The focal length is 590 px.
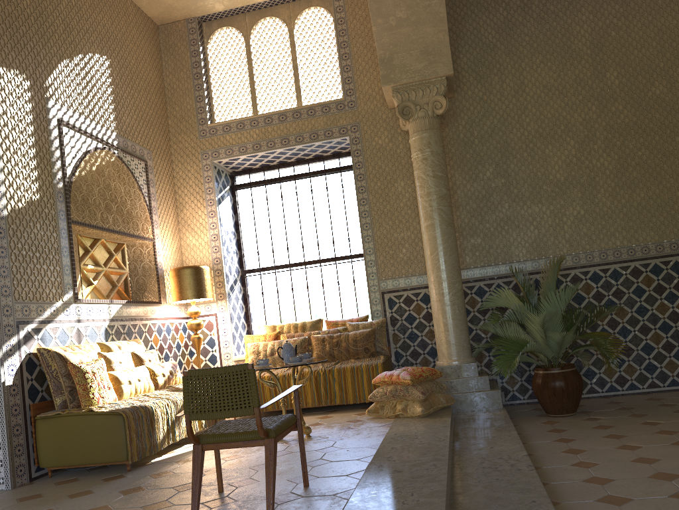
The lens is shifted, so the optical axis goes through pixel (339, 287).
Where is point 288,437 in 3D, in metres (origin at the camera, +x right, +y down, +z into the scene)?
(-0.69, 2.02, 7.90)

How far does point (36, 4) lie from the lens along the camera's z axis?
27.3 feet

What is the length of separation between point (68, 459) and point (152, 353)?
8.23 feet

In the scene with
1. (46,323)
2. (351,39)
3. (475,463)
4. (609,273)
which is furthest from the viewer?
(351,39)

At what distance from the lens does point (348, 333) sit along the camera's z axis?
10.5 metres

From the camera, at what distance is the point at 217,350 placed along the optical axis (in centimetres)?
1159

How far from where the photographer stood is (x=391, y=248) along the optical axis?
1099 cm

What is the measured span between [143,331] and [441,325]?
507 cm

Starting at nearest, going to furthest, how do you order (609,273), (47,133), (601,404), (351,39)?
(47,133) < (601,404) < (609,273) < (351,39)

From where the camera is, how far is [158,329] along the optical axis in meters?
10.5

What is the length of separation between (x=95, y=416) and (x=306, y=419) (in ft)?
11.1

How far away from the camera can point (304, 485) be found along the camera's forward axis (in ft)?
17.5

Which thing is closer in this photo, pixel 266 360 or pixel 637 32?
pixel 266 360

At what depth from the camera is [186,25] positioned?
11988 mm

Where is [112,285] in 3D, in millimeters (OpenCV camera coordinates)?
(-3794, -33, 9808)

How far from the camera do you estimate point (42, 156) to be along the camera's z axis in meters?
8.03

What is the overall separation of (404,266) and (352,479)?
6014 millimetres

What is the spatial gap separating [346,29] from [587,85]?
4.58 metres

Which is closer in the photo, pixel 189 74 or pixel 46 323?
pixel 46 323

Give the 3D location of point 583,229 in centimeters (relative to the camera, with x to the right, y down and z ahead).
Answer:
(430, -103, 1034)

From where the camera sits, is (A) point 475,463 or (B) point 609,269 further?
(B) point 609,269

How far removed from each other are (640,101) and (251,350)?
8151 millimetres

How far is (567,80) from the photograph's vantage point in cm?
1049
